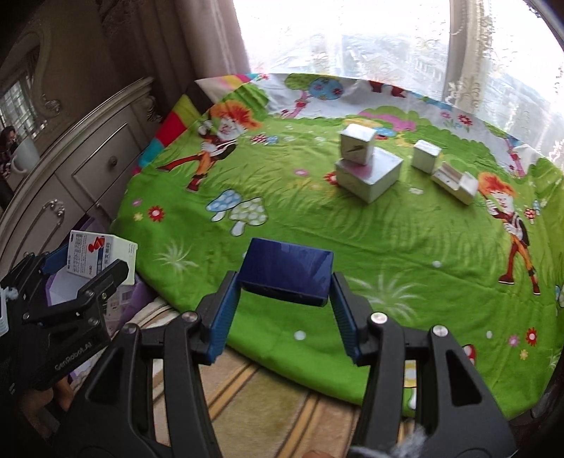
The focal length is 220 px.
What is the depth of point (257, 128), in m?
0.46
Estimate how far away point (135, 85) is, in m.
0.39
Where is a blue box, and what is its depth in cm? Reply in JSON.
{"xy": [288, 272], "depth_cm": 10.5}
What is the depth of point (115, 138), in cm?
41.2
